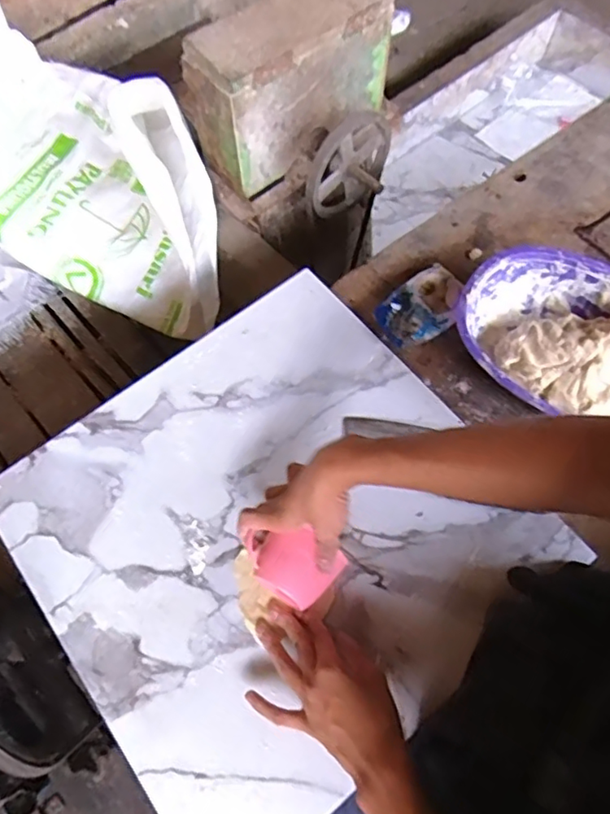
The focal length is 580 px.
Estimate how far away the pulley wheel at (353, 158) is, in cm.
105.8
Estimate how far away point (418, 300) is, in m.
0.732
